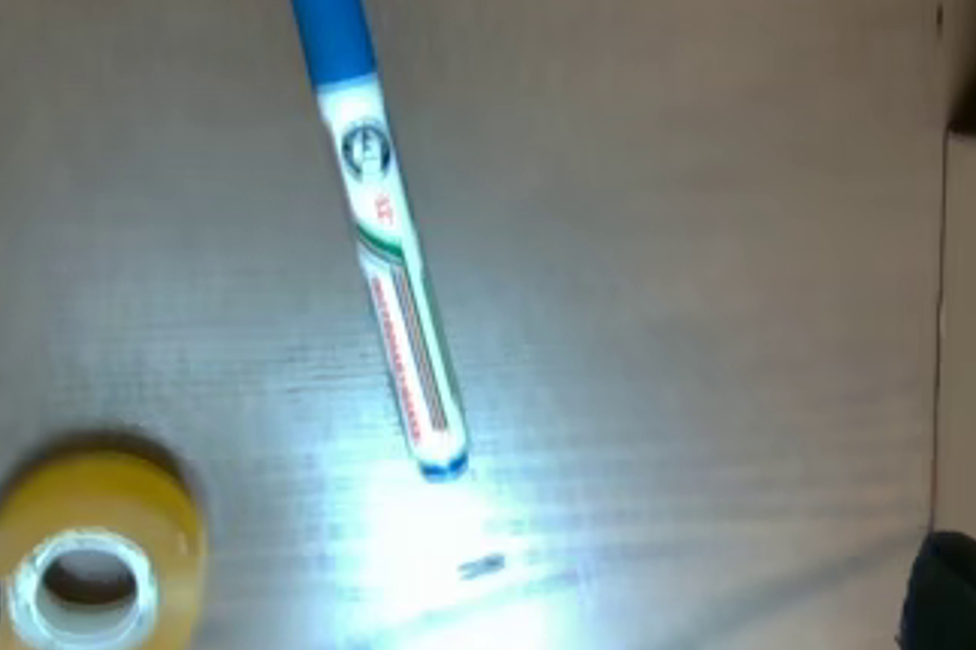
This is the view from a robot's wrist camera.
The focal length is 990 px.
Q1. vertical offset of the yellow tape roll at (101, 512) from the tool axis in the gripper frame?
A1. 8.9cm down

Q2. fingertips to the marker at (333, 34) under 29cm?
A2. yes

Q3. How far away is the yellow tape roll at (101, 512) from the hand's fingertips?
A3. approx 16.0cm

